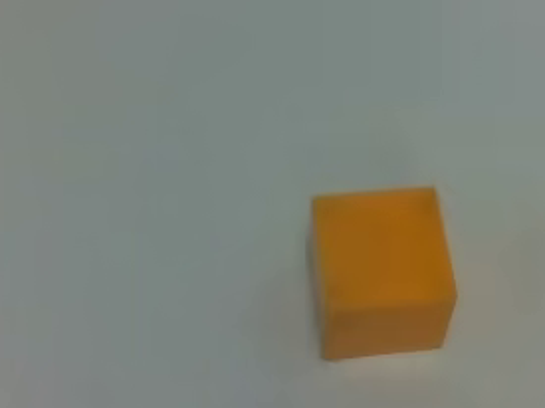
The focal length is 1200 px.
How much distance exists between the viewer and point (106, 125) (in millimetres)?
434

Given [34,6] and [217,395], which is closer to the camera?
[217,395]

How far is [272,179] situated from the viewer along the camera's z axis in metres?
0.421

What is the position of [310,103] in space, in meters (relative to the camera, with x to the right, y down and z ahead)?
(0.014, -0.036, 0.436)

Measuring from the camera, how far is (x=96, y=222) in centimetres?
41.5

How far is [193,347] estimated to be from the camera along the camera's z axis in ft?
1.283

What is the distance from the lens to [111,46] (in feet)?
1.480

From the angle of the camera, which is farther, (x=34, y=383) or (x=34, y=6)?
(x=34, y=6)

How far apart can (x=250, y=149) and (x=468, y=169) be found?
77mm

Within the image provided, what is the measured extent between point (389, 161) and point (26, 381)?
0.471 feet

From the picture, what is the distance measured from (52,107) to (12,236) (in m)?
0.053

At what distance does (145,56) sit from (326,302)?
0.141 metres

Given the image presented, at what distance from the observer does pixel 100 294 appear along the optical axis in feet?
1.317

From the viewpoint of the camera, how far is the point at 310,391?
15.06 inches

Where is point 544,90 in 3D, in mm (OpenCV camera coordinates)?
(99, -41, 436)

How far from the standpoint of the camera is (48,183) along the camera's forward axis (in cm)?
42.3

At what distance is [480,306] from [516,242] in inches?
1.07

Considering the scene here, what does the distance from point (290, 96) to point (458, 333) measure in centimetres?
10.9

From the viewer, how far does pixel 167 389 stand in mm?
384

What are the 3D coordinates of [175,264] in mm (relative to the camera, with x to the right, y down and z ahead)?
(-33, 20, 406)
